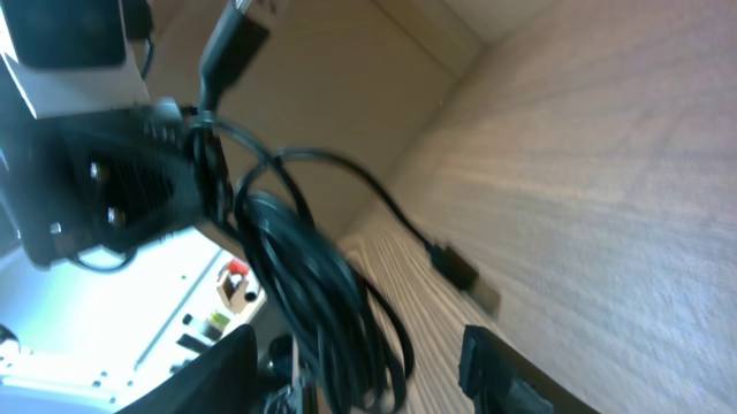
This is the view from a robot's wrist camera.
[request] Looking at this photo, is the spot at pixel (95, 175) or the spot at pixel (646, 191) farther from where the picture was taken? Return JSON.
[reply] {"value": "spot at pixel (646, 191)"}
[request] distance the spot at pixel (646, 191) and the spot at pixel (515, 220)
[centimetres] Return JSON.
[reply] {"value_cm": 12.1}
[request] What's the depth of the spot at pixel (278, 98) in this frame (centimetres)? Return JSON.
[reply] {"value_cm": 87.0}
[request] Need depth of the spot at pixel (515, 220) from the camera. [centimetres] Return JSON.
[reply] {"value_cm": 36.9}
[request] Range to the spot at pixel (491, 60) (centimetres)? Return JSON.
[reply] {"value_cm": 77.8}
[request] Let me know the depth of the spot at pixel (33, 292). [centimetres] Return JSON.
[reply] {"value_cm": 214.4}
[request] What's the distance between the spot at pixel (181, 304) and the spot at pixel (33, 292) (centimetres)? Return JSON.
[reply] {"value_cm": 81.8}
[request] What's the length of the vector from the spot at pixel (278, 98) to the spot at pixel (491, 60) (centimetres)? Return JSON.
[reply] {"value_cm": 47.8}
